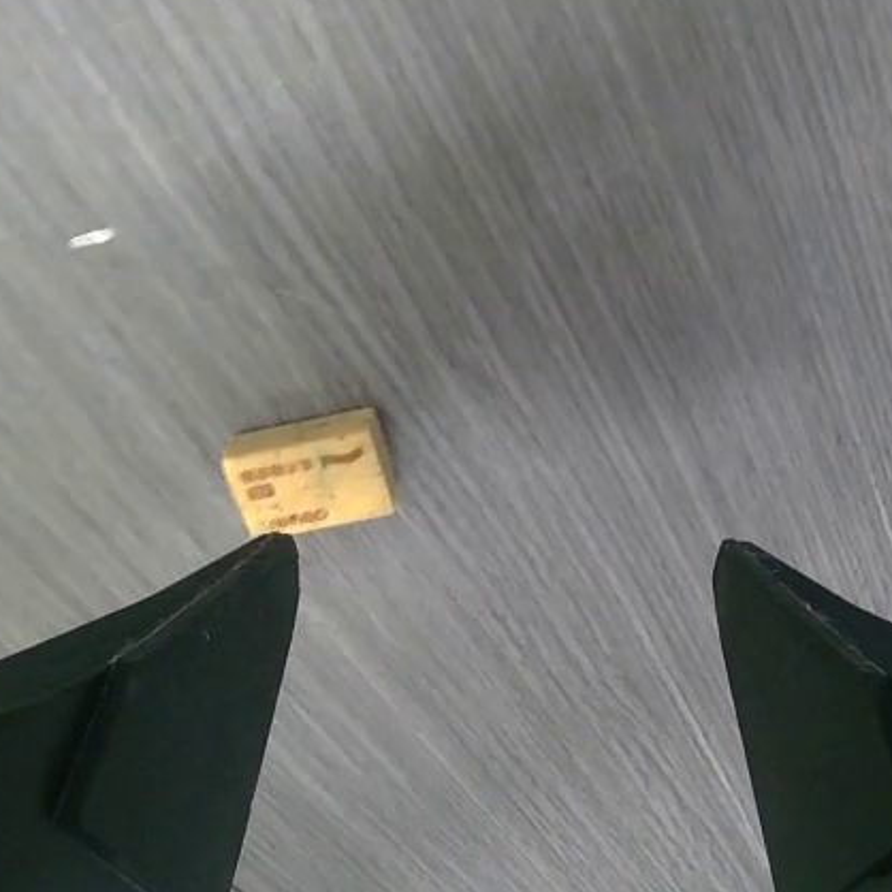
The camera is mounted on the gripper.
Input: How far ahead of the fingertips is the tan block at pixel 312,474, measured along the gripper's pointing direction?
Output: 27 mm
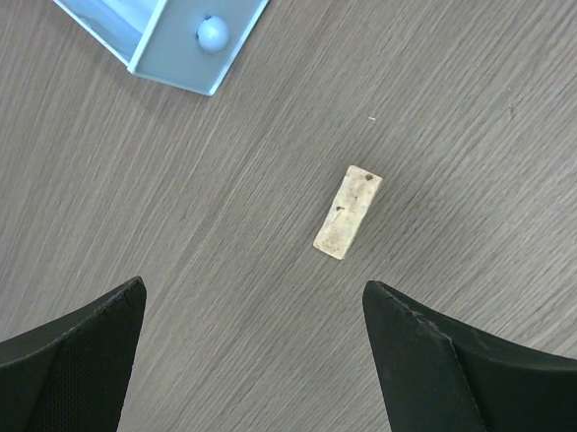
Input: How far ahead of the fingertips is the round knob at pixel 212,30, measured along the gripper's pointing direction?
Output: 143 mm
